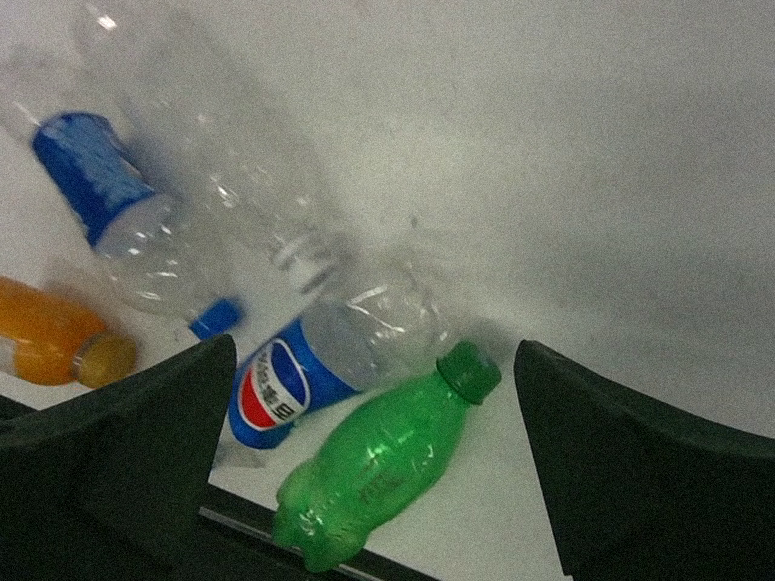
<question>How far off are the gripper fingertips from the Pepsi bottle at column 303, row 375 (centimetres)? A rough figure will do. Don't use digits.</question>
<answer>Eleven centimetres.</answer>
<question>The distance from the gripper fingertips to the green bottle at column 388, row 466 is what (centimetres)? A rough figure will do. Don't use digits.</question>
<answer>Twelve centimetres.</answer>
